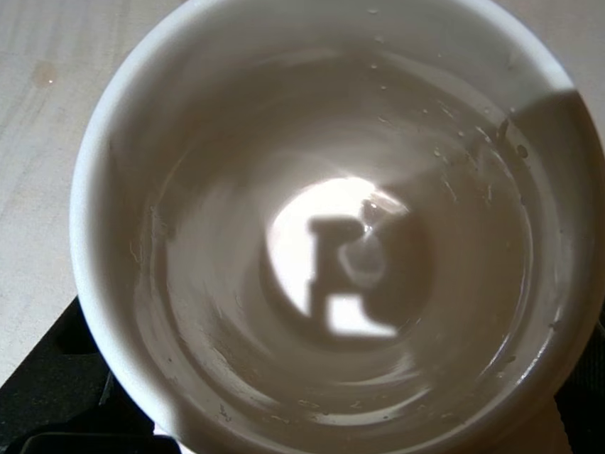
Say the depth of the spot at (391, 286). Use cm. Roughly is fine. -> about 13 cm
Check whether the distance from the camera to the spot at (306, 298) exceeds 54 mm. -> yes
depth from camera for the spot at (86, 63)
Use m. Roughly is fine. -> about 0.20 m
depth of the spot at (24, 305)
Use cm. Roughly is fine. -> about 18 cm
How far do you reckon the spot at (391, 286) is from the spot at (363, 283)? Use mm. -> about 8 mm
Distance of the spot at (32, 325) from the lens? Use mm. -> about 179 mm
